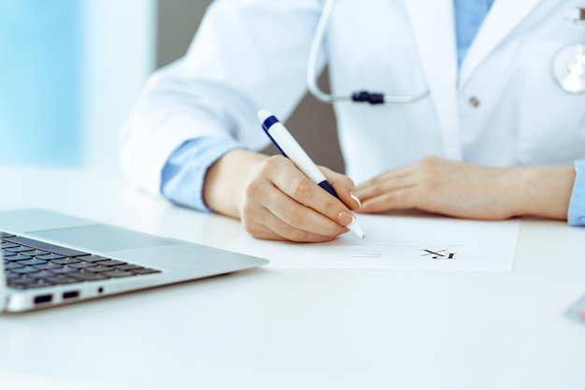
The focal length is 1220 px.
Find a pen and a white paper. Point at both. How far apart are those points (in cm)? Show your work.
Pen: pixel (299, 158), depth ~ 113.2 cm
White paper: pixel (399, 245), depth ~ 111.8 cm
Offset in the image plane ~ 12.2 cm
Depth offset = 113.2 - 111.8 = 1.4 cm
Total distance = sqrt(offset in the image plane**2 + depth offset**2) = sqrt(12.2**2 + 1.4**2) = 12.3 cm
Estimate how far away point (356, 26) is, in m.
1.580
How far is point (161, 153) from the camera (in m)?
1.400
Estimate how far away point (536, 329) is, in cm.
86.7
